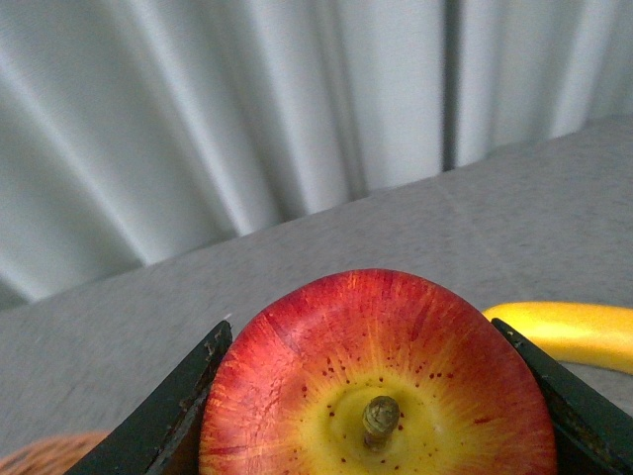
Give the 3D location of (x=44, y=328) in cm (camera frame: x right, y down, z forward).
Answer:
(-26.9, 8.3, 38.7)

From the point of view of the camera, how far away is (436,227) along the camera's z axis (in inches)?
14.07

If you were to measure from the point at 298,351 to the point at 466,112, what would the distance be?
396 mm

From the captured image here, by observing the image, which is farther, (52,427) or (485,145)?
(485,145)

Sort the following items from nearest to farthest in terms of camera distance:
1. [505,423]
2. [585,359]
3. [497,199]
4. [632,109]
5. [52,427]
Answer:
[505,423] → [585,359] → [52,427] → [497,199] → [632,109]

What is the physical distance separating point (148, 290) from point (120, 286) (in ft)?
0.128

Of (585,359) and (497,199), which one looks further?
(497,199)

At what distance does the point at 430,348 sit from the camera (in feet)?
0.229

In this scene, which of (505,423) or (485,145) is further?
(485,145)

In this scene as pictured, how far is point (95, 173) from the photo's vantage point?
1.212 ft

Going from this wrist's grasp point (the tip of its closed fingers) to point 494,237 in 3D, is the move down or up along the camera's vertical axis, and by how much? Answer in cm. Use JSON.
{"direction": "up", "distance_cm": 2.7}

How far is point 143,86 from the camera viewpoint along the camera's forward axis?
32.7 cm

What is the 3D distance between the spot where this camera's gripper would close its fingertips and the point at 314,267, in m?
0.258

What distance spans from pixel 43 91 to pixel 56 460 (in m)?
0.274

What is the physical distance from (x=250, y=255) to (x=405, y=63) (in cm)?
23.6

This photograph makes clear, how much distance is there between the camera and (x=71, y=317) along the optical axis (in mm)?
388

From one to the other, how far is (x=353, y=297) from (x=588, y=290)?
0.928 feet

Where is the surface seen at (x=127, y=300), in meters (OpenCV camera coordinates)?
(-0.186, 0.056, 0.387)

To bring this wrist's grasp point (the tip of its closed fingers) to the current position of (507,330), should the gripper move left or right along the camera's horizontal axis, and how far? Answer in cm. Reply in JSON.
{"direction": "right", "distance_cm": 3.2}

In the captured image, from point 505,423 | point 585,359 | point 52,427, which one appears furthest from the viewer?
point 52,427

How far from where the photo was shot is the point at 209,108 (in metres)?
0.359

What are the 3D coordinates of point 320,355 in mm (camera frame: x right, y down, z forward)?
(1, 20, 71)

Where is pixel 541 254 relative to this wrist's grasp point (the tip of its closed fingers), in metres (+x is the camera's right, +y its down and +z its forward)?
(0.170, -0.013, 0.209)

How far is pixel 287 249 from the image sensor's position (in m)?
0.384

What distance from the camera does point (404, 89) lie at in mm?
387

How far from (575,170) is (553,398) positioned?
1.214ft

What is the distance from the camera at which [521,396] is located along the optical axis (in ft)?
0.222
